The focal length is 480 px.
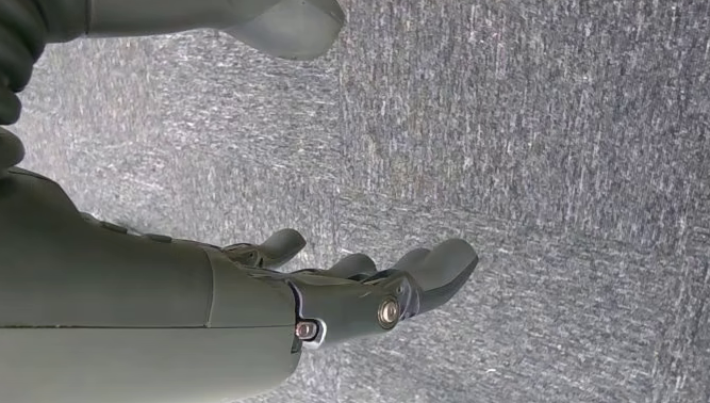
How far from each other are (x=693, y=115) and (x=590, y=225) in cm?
12.7

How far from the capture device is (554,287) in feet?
1.613

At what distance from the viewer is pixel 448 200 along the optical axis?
20.64 inches

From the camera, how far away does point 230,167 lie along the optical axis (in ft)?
2.206

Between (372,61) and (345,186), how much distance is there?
5.97 inches

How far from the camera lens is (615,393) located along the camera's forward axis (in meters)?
0.488

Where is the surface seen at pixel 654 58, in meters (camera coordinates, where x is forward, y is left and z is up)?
(0.399, -0.253, 0.121)

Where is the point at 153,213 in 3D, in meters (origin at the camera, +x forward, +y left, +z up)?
(0.784, 0.333, -0.020)

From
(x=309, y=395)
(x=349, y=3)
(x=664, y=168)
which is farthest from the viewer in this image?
(x=309, y=395)

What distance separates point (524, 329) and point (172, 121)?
557mm

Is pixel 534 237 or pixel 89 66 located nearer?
pixel 534 237

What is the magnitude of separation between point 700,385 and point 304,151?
0.474 meters

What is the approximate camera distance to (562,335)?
0.500m

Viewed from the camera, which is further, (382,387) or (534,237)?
(382,387)

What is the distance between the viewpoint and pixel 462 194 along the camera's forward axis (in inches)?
20.25

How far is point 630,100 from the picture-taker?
0.416 m

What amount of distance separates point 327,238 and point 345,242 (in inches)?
1.06

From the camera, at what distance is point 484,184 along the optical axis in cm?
50.0

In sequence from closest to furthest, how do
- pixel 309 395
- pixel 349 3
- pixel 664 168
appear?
pixel 664 168, pixel 349 3, pixel 309 395

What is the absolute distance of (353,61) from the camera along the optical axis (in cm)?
53.9

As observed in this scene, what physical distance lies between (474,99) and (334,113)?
6.63 inches

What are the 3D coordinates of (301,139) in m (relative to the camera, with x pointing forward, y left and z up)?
(0.600, 0.067, 0.079)

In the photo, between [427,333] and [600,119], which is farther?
[427,333]
